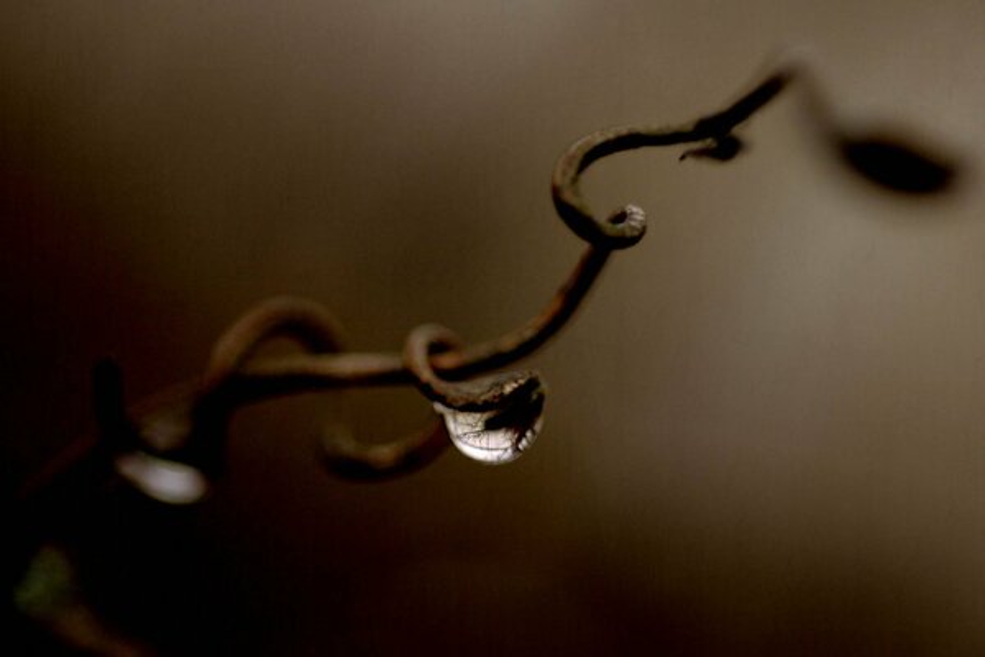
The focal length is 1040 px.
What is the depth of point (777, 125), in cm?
6.4
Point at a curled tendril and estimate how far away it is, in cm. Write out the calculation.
Position in the image: (439, 347)
Edges: (45, 478), (905, 143)
Apparent size = sqrt((905 - 45)^2 + (478 - 143)^2) = 923 px
True size ≈ 3.5 cm
Depth = focal length * true size / apparent size = 1040 * 3.5 / 923 = 3.9 cm
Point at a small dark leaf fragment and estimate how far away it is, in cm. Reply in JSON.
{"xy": [897, 165], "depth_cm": 4.9}
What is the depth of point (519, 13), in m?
0.066
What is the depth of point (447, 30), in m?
0.066
